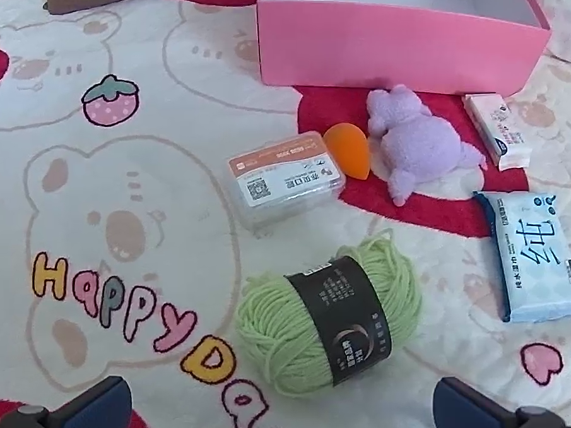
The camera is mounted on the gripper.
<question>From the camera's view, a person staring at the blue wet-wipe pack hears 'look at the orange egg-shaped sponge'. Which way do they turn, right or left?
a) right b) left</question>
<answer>b)</answer>
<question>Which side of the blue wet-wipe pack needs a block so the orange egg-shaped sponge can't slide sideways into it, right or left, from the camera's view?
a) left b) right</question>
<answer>a)</answer>
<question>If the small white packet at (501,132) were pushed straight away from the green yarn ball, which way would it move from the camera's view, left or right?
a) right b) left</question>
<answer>a)</answer>
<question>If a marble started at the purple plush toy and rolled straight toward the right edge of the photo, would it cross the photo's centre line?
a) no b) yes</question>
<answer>a)</answer>
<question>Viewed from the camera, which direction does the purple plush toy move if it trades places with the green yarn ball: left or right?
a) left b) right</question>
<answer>a)</answer>
